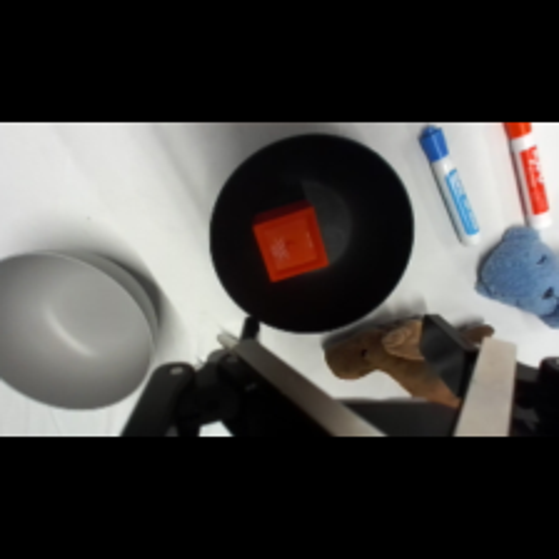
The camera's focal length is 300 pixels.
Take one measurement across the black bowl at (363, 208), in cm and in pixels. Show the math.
True size ≈ 17.2 cm
Edge pixels: (240, 305), (383, 162)
Size in the image = √((383 - 240)² + (305 - 162)²) = 202 px
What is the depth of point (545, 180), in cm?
29.3
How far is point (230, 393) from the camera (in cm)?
10.2
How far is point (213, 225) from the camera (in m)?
0.251
